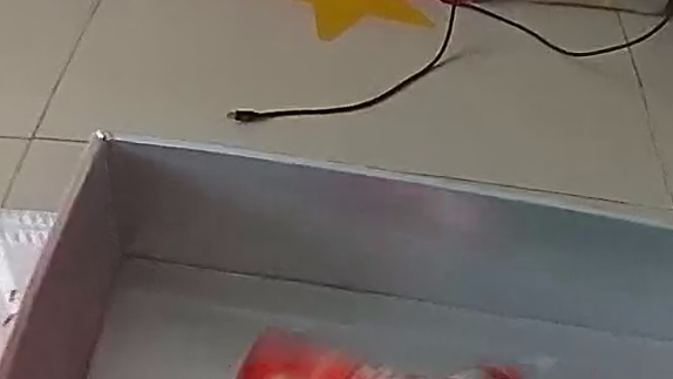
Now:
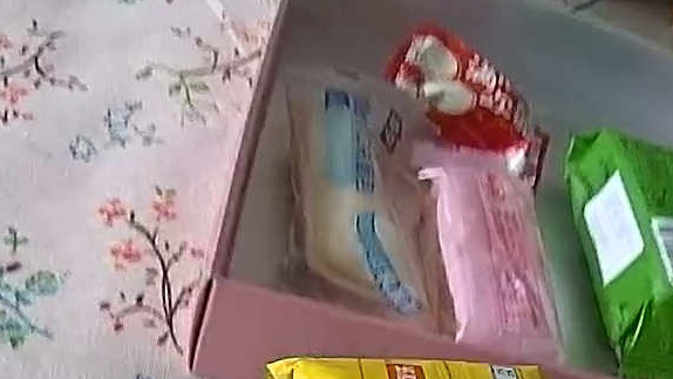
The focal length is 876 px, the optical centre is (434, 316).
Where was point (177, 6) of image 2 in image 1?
out of view
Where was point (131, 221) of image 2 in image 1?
out of view
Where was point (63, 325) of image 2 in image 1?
out of view
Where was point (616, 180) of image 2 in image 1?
out of view
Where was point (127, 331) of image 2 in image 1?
out of view
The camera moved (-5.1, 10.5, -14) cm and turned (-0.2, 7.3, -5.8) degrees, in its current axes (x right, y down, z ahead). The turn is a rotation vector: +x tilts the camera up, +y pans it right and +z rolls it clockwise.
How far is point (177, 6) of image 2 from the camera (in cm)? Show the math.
Match in image 1: out of view, so can't triangulate
Estimated depth ~ 33.6 cm
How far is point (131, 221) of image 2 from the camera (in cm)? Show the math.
Match in image 1: out of view, so can't triangulate
Estimated depth ~ 26.7 cm
